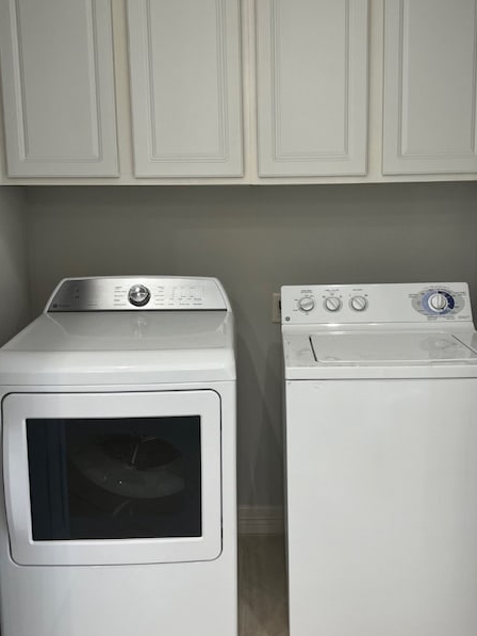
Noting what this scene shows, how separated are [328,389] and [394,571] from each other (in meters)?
0.57

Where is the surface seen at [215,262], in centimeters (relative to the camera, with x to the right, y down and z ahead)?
(-9, -21, 250)

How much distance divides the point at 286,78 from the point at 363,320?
0.82m

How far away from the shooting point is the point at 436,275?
2.46 meters

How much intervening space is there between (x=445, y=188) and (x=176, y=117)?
103 centimetres

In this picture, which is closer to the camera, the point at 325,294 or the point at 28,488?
the point at 28,488

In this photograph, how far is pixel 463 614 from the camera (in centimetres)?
186

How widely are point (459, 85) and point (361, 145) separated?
35 centimetres

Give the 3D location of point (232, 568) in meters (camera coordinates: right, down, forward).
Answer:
(-0.01, 0.68, 1.82)

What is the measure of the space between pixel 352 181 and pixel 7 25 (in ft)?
3.82

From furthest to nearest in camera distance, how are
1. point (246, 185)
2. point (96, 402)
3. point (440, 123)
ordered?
point (246, 185)
point (440, 123)
point (96, 402)

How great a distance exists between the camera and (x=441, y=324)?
7.16ft

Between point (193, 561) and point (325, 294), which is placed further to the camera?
point (325, 294)

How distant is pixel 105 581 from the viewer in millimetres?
1819

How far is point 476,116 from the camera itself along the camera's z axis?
2017mm

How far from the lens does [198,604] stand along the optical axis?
184 centimetres

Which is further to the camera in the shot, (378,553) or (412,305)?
(412,305)

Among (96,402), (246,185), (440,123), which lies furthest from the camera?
(246,185)

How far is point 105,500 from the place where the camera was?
180cm

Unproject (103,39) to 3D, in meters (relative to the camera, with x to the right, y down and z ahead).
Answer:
(-0.41, -0.85, 2.02)

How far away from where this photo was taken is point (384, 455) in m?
1.77

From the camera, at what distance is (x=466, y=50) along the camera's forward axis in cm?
198

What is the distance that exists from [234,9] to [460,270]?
1236 millimetres
